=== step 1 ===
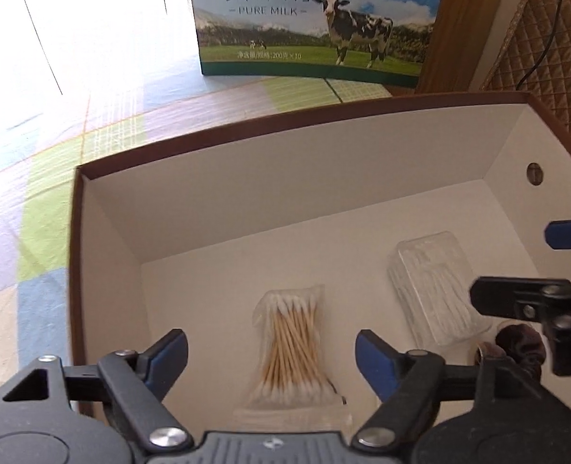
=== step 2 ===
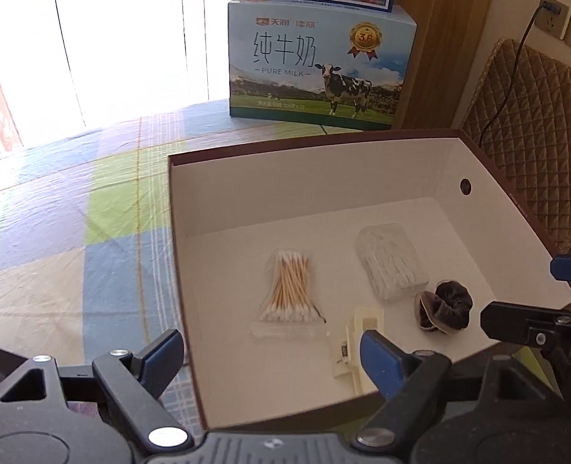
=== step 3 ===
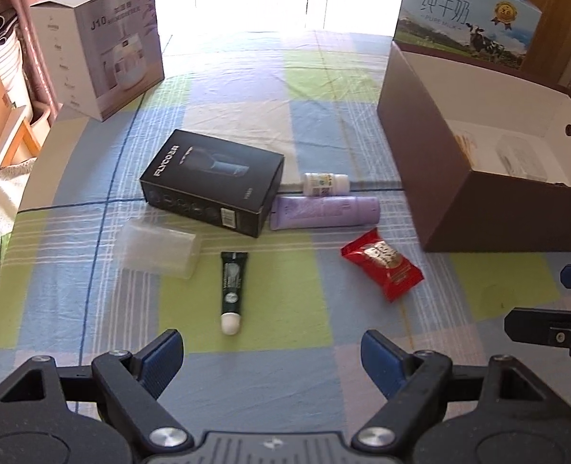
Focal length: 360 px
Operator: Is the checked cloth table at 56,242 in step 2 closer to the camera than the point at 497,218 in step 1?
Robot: No
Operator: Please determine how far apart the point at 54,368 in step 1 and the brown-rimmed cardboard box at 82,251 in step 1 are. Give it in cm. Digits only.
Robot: 8.7
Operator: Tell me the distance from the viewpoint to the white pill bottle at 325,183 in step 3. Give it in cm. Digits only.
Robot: 36.8
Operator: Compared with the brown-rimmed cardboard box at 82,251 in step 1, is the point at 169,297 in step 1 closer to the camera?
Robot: No
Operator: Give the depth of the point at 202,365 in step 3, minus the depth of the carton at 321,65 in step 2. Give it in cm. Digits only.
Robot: -22.6
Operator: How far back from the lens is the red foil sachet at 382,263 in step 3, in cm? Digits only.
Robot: 30.5
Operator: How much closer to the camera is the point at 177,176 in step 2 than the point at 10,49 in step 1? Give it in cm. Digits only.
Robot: 58.6
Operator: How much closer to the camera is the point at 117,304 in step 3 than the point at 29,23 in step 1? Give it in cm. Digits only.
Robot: 63.2
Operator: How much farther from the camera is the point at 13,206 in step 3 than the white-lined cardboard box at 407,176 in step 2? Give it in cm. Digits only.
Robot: 23.9
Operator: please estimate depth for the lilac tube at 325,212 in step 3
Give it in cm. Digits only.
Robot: 34.9
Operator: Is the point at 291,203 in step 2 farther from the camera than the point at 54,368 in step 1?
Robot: Yes
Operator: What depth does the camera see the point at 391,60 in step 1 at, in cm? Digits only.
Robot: 37.6
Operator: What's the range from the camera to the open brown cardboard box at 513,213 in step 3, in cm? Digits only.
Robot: 29.3
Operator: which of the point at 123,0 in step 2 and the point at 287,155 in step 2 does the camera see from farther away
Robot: point at 123,0 in step 2
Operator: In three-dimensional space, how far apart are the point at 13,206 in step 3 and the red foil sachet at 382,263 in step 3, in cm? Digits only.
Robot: 81.6
